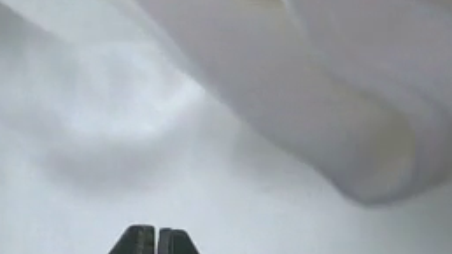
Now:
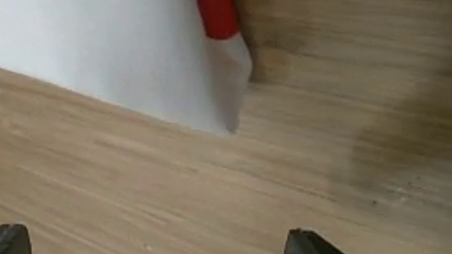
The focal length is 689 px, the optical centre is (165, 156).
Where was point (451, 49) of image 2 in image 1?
out of view
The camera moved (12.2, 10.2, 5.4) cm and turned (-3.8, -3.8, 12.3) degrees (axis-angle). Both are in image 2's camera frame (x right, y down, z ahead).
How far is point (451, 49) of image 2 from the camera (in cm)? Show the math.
Same point in image 1: out of view, so can't triangulate
Depth ≈ 11.1 cm
